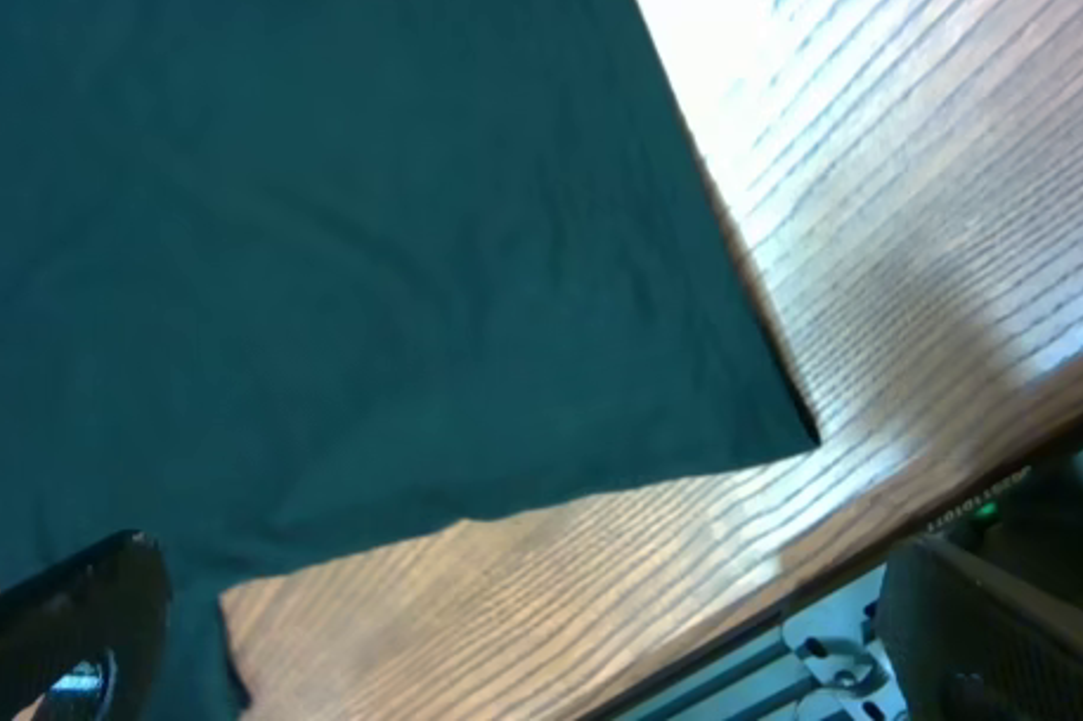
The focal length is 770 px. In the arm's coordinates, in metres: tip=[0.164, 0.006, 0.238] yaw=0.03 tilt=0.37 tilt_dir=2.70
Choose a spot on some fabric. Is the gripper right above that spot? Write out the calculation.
Fabric: pixel (263, 256)
Going straight down, the gripper lands at: (720, 227)
Error right in the image ≈ -0.240 m
Error up in the image ≈ -0.032 m
Image right, in the arm's axes = (cos(yaw), sin(yaw)) = (cos(0.03), sin(0.03)) = (1.000, 0.030)
Image up, in the arm's axes = (-sin(yaw), cos(yaw)) = (-0.030, 1.000)
Move = error right × image right + error up × image up = -0.240 × (1.000, 0.030) + (-0.032) × (-0.030, 1.000) = (-0.239, -0.039) m
Target = tip + move = (0.164, 0.006) + (-0.239, -0.039) = (-0.075, -0.033) m
Length of the move = √((-0.239)² + (-0.039)²) = 0.242 m
Lined up (within 0.02 m)? 0.242 ≥ 0.02, so no
